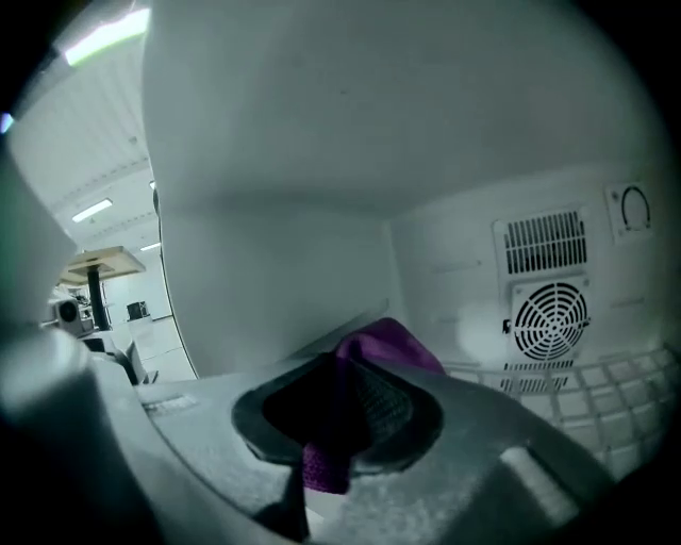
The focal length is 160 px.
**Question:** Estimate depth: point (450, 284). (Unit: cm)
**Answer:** 15.0

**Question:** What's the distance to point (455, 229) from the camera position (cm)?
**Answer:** 13.6

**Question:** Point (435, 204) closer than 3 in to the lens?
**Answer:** no

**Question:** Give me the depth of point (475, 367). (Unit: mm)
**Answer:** 138

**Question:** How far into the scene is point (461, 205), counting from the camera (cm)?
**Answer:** 12.7

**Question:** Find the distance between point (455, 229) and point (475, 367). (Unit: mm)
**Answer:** 159

